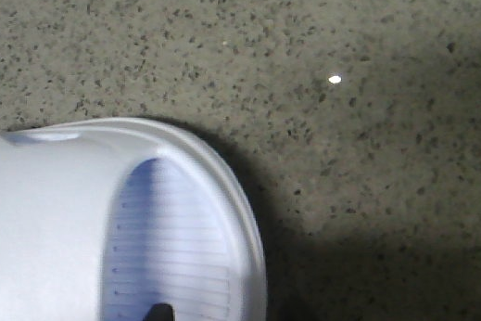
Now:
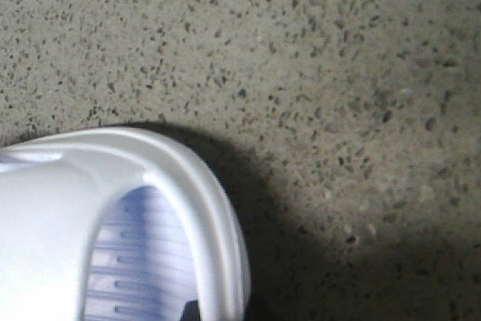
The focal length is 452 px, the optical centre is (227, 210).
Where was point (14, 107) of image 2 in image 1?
[3, 103]
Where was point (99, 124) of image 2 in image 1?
[86, 114]
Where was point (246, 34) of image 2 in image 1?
[215, 40]
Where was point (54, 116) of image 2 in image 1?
[42, 109]
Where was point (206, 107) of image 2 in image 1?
[181, 96]
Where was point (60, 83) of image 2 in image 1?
[50, 81]
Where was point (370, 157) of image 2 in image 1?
[310, 128]
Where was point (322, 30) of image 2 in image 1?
[274, 36]
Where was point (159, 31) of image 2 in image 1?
[142, 37]
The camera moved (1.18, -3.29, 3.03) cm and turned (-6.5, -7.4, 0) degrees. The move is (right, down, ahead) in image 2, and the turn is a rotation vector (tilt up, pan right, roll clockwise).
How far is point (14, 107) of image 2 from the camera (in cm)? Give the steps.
Match in image 1: (3, 103)
Lens distortion: small
With the camera's turn undone = (3, 103) rotated by (6.5, 7.4, 0) degrees = (66, 54)
Disparity in y = 54 - 107 = -53 px
Pixels from centre = 54 - 210 = -156 px
Depth = (focal length * move down - pixels from centre * move ahead) / disparity = (452 * (-3.29) - (-156) * 3.03) / (-53) = (-1487.08 - (-472.68)) / (-53) = -1014.4 / (-53) = 19.1 cm
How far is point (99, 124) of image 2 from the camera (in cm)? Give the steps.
Match in image 1: (86, 114)
Lens distortion: small
With the camera's turn undone = (86, 114) rotated by (6.5, 7.4, 0) degrees = (145, 63)
Disparity in y = 63 - 124 = -61 px
Pixels from centre = 63 - 210 = -147 px
Depth = (focal length * move down - pixels from centre * move ahead) / disparity = (452 * (-3.29) - (-147) * 3.03) / (-61) = (-1487.08 - (-445.41)) / (-61) = -1041.67 / (-61) = 17.1 cm
